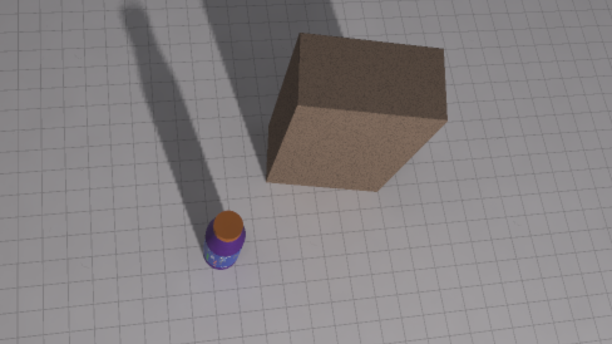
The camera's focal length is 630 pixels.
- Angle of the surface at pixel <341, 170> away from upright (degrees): 0°
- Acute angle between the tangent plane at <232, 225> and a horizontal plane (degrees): 0°
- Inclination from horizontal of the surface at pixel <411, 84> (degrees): 0°
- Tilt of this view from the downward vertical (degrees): 22°
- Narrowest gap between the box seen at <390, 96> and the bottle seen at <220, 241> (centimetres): 8.5 centimeters
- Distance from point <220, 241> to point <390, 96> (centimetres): 22.7 centimeters
